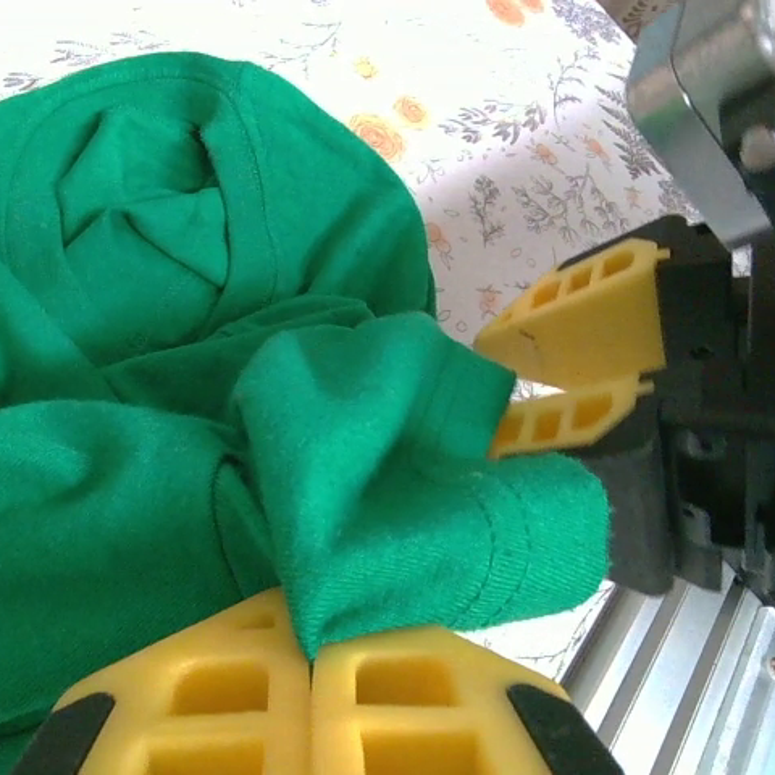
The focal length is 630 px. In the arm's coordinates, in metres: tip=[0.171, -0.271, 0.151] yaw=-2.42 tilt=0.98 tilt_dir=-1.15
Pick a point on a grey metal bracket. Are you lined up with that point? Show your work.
Grey metal bracket: pixel (704, 81)
Where the gripper would land if it went straight down: (309, 618)
Error right in the picture ≈ 0.047 m
Error up in the picture ≈ 0.078 m
Picture right, in the arm's axes = (cos(yaw), sin(yaw)) = (cos(-2.42), sin(-2.42)) = (-0.751, -0.661)
Picture up, in the arm's axes = (-sin(yaw), cos(yaw)) = (0.661, -0.751)
Move = error right × picture right + error up × picture up = 0.047 × (-0.751, -0.661) + 0.078 × (0.661, -0.751) = (0.016, -0.090) m
Target = tip + move = (0.171, -0.271) + (0.016, -0.090) = (0.187, -0.361) m
Distance to move = √(0.016² + (-0.090)²) = 0.091 m
Lined up (within 0.02 m)? 0.091 ≥ 0.02, so no
